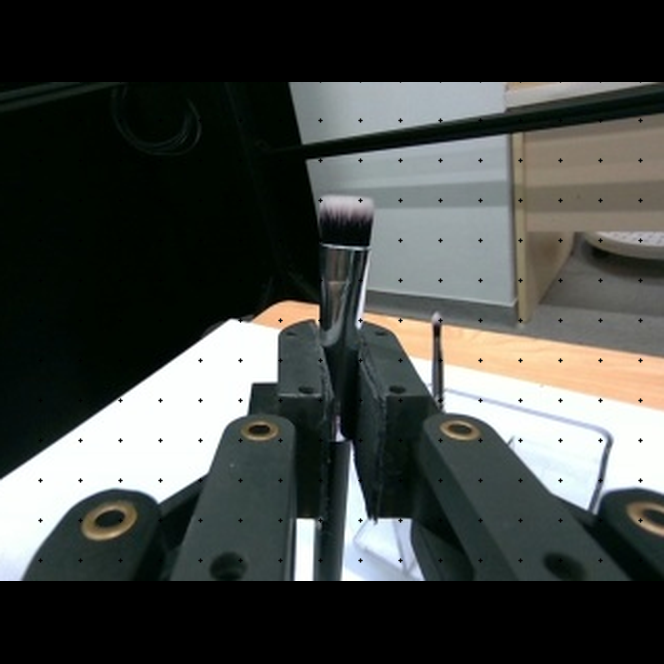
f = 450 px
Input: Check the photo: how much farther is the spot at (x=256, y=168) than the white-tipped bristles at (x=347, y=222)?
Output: 4.5 ft.
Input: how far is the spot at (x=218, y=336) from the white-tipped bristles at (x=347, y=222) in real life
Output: 1.7 ft.
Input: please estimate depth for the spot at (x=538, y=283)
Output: 5.2 ft.
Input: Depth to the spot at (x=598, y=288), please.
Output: 5.3 ft.
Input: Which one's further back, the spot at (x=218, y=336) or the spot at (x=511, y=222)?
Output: The spot at (x=511, y=222).
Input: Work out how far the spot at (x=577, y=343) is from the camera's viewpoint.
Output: 4.6 ft.
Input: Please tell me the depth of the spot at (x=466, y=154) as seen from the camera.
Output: 4.4 ft.
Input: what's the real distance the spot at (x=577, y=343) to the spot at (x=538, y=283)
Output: 0.9 ft.
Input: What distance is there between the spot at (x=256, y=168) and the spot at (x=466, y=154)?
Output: 2.1 ft.
